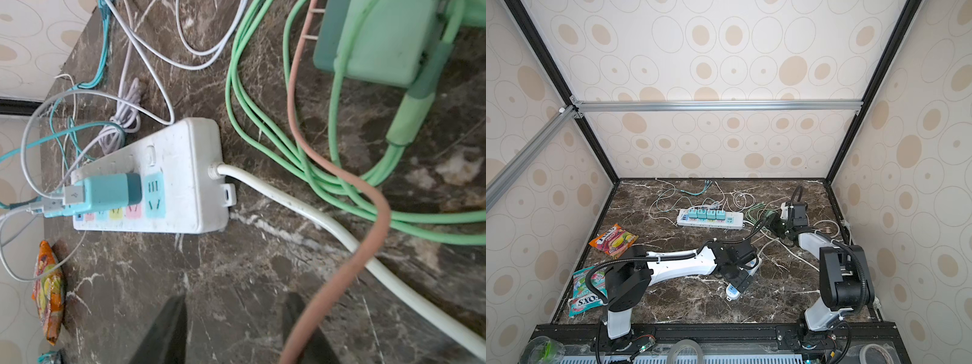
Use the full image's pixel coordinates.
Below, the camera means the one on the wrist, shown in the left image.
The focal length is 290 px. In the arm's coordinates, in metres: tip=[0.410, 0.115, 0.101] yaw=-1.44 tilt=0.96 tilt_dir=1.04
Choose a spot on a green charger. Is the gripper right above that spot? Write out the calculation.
Green charger: at (381, 28)
Spot straight below the gripper: (353, 253)
Error right in the picture ≈ 0.028 m
Error up in the picture ≈ 0.094 m
Picture right, in the arm's axes = (cos(yaw), sin(yaw)) = (cos(-1.44), sin(-1.44)) = (0.130, -0.991)
Picture up, in the arm's axes = (-sin(yaw), cos(yaw)) = (0.991, 0.130)
Move = error right * picture right + error up * picture up = 0.028 * (0.130, -0.991) + 0.094 * (0.991, 0.130) = (0.097, -0.016) m
Goal = tip + move = (0.410, 0.115) + (0.097, -0.016) = (0.507, 0.099) m
Distance to move = sqrt(0.097^2 + (-0.016)^2) = 0.098 m
Lined up (within 0.02 m)? 0.098 >= 0.02, so no
